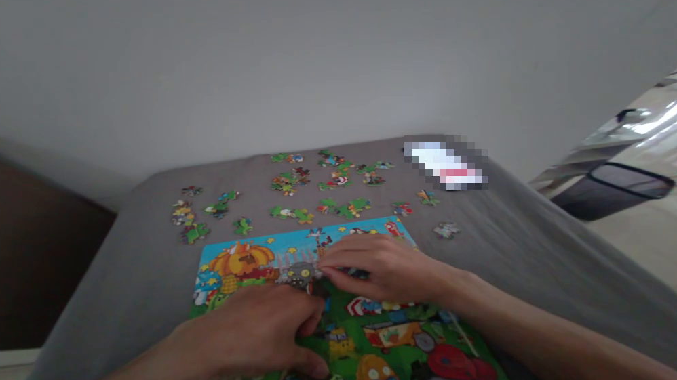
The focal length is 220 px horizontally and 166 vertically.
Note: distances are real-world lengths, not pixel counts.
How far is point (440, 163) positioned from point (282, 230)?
344 millimetres

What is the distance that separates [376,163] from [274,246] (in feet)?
0.929

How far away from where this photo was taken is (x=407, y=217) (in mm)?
353

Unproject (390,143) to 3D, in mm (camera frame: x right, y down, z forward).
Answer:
(112, -138, 497)

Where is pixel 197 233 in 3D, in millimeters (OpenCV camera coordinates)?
(-218, 90, 315)

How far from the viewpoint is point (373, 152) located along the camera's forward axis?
18.62 inches

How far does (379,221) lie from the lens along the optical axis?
1.132ft

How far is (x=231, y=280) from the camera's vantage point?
0.265 m

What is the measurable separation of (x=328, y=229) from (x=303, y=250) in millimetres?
54

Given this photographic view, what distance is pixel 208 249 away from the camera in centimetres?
29.5

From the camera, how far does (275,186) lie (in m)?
0.391

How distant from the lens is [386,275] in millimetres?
201

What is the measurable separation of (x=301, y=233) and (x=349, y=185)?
0.477ft

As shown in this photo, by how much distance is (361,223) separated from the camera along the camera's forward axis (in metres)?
0.342

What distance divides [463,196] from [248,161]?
1.341 ft

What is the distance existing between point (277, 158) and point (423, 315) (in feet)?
1.322

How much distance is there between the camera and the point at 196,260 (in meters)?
0.282

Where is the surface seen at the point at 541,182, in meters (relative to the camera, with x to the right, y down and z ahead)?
(1.031, -0.054, 1.264)

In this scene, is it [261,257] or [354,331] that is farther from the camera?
[261,257]
